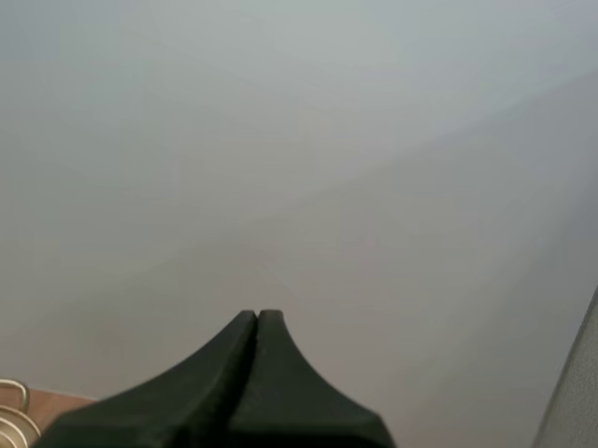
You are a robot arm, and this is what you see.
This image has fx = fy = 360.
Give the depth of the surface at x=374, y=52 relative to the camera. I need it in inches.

15.9 inches.

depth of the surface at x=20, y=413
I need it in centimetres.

34.5 centimetres.

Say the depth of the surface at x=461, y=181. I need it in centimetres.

43.5 centimetres.

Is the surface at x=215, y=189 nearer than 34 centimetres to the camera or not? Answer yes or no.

No.

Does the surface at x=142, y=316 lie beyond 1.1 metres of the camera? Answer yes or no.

No.

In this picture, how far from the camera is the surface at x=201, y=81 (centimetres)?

40.6 centimetres.

